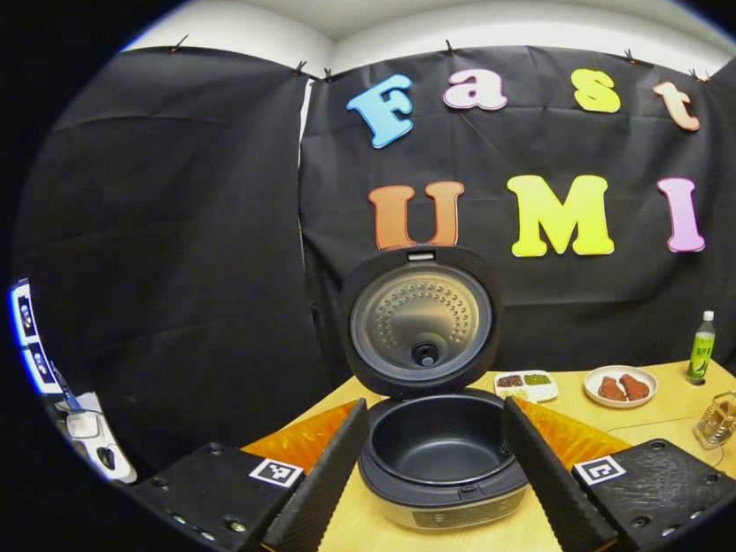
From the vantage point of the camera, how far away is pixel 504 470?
0.689ft

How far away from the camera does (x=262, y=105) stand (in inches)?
35.75

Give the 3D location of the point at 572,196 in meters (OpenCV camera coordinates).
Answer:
(0.597, -0.287, 0.658)

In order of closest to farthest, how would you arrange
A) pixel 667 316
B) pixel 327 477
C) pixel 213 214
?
1. pixel 327 477
2. pixel 667 316
3. pixel 213 214

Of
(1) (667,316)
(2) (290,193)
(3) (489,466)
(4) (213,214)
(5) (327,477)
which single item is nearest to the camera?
(5) (327,477)

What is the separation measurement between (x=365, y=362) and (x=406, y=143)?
2.868 feet

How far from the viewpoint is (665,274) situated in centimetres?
48.4

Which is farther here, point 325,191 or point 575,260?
point 325,191

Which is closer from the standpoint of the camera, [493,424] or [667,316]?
[493,424]

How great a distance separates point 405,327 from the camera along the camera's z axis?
0.395 metres

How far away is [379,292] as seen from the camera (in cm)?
37.5

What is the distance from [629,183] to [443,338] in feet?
2.645

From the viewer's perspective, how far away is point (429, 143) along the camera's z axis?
0.890 meters

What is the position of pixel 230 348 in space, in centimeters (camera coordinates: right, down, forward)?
(-48.4, 26.6, 85.9)

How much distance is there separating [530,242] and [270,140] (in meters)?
1.044

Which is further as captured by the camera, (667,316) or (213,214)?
(213,214)

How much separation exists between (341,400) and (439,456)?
1.230 ft

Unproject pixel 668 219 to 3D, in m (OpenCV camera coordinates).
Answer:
(0.874, -0.215, 0.468)

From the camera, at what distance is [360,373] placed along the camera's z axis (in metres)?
0.400

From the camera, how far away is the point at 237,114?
841 millimetres

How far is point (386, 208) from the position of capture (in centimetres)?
96.8

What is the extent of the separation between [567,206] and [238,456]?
0.924 m

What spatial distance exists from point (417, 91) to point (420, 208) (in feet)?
1.864
